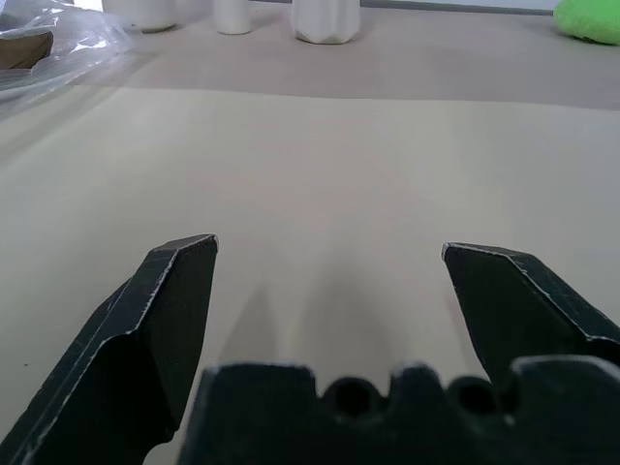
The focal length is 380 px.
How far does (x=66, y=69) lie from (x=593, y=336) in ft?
1.174

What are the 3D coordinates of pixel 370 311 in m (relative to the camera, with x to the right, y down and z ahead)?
(0.022, 0.027, 0.131)

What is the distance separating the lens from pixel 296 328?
0.412 feet

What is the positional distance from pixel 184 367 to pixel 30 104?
0.268m

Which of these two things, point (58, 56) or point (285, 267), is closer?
point (285, 267)

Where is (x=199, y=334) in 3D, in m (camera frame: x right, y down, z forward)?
(-0.023, 0.022, 0.082)

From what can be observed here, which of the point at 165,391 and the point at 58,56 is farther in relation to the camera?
the point at 58,56

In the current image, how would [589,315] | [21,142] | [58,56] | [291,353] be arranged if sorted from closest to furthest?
1. [589,315]
2. [291,353]
3. [21,142]
4. [58,56]

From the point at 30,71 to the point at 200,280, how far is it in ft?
0.946

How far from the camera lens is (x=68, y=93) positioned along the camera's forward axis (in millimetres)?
270

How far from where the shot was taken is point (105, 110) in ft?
0.821

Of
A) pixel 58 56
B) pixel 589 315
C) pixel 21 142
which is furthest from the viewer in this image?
pixel 58 56

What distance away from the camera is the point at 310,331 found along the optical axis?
0.125 metres

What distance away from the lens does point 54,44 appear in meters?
0.309

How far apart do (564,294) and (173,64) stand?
0.333 m

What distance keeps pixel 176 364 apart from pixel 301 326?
6.3 centimetres

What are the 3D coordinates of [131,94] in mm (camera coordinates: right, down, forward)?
(-124, -98, 271)

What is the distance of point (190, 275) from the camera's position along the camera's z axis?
0.257 ft

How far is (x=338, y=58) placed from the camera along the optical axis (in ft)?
1.124

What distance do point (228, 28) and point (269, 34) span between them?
42 millimetres

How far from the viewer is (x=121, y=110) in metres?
0.251

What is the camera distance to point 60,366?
0.055 m

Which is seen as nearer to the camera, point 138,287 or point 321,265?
point 138,287
